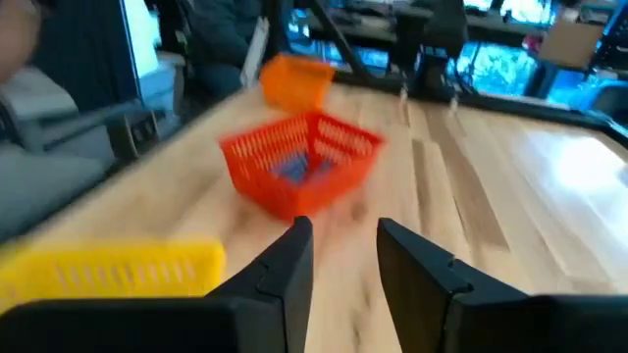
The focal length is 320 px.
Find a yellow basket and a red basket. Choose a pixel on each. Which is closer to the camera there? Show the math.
Yellow basket: at (155, 270), depth ~ 19.1 cm
Red basket: at (299, 161), depth ~ 39.0 cm
Comparison: 19.1 < 39.0
Answer: yellow basket
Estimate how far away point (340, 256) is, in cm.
27.8
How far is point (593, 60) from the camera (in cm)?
188.5
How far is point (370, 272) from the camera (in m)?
0.27
